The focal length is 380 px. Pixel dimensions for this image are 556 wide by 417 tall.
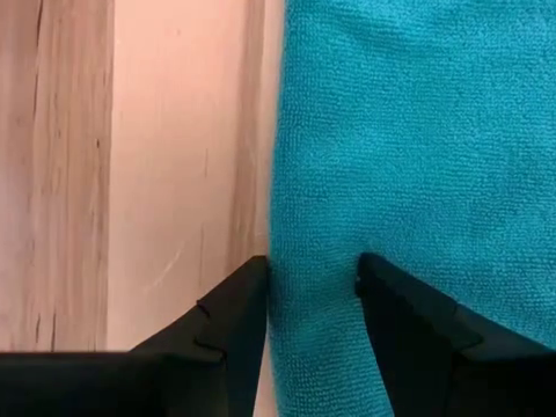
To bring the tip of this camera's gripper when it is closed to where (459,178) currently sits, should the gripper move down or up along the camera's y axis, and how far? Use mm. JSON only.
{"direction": "up", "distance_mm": 27}

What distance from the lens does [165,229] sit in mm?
108

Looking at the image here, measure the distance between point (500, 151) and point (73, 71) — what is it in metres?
0.122

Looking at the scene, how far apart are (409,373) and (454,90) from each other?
0.075 meters

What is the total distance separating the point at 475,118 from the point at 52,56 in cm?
12.1

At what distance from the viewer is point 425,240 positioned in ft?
0.339

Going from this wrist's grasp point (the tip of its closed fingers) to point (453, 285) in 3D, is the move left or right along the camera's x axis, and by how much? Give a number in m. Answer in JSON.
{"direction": "right", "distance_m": 0.037}

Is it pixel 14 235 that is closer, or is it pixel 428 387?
pixel 428 387

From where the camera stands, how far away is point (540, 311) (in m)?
0.101

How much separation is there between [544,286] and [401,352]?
2.12 inches

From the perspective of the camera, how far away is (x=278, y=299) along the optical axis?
0.105 metres

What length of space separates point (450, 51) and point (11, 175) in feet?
0.427

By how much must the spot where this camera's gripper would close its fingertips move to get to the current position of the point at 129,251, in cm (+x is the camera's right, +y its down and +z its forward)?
(-5.5, -0.6, 0.0)

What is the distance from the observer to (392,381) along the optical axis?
0.082 metres

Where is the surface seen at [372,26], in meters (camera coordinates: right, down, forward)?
(0.026, -0.050, 0.102)

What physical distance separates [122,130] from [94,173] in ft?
0.049

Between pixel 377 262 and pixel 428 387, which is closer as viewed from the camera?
pixel 428 387

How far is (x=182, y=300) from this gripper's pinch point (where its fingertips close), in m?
0.041

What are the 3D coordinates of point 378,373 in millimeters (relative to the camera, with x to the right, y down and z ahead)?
(28, 46, 104)

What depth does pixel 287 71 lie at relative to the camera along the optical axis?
10.3 centimetres

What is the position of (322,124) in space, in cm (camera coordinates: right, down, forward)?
(1.2, -2.3, 10.3)

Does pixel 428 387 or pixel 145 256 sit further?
pixel 145 256

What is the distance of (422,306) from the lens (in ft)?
0.239

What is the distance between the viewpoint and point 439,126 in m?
0.103

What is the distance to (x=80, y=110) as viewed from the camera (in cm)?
10.8
